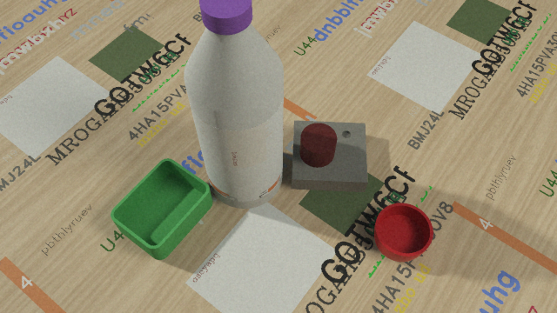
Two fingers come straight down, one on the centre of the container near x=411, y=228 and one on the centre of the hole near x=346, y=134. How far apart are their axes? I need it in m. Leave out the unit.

0.10

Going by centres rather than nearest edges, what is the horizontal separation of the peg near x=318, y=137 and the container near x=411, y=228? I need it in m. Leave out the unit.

0.10

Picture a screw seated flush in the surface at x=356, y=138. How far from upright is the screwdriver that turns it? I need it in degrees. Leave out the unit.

0

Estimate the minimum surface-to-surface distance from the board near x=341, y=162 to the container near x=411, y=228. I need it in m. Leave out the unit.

0.03

